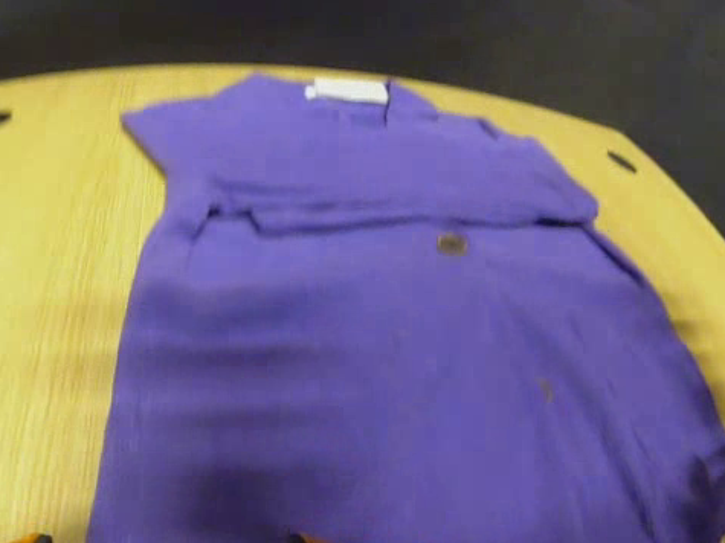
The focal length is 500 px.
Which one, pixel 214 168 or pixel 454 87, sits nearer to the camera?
pixel 214 168

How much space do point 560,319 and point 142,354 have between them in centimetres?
30.4

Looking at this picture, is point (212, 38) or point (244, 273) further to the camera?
point (212, 38)

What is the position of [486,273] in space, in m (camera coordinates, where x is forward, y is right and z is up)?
(0.379, 0.099, 0.001)

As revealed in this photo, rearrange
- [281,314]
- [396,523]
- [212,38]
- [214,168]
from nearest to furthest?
[396,523]
[281,314]
[214,168]
[212,38]

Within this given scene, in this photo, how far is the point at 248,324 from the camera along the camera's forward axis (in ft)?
0.93

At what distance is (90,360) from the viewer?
0.769 ft

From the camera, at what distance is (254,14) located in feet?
1.84

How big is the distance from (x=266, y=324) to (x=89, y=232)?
0.16 metres

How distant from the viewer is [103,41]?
1.742 feet

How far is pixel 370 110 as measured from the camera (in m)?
0.57

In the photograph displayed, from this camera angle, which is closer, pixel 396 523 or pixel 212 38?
pixel 396 523

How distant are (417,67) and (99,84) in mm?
453

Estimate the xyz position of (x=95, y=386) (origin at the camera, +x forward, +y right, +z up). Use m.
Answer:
(0.223, -0.140, -0.069)

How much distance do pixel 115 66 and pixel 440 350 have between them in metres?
0.59

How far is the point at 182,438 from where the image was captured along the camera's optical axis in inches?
8.46

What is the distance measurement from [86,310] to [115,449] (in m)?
0.11

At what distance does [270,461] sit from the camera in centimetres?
22.0

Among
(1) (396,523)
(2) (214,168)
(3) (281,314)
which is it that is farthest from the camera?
(2) (214,168)

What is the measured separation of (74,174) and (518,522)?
445mm

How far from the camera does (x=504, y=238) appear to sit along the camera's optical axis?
42.7cm

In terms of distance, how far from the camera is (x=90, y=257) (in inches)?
11.66

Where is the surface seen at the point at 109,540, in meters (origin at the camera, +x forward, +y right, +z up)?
(0.164, -0.104, -0.137)
